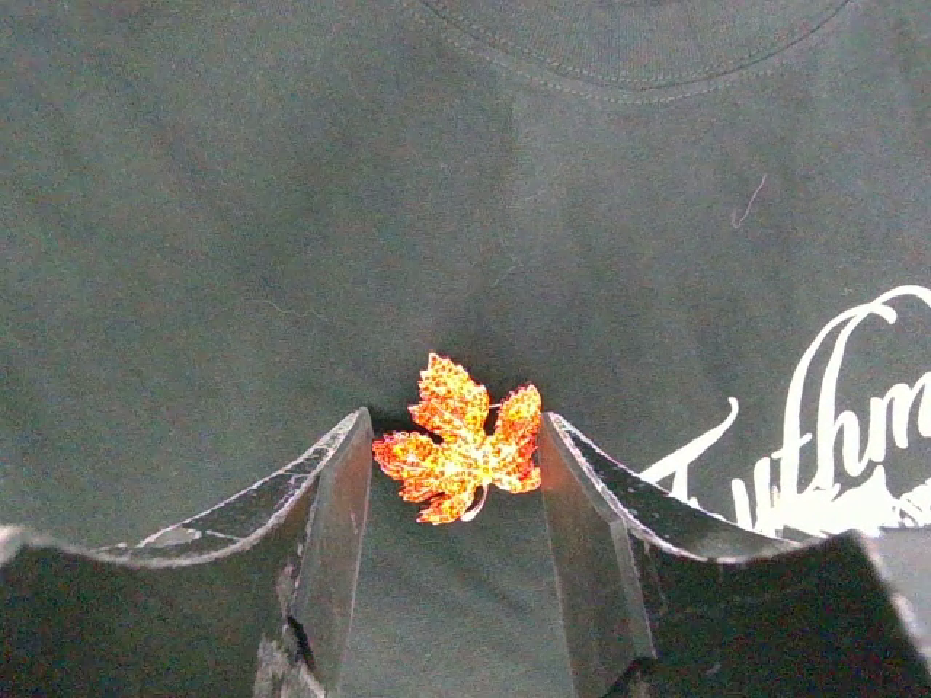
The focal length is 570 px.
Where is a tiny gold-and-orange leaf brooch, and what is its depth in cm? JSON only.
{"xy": [444, 473], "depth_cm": 14.9}
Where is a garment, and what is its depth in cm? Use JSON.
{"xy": [629, 207], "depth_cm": 15.4}
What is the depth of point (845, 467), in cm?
15.9
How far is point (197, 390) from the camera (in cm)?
14.8
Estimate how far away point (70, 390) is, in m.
0.15
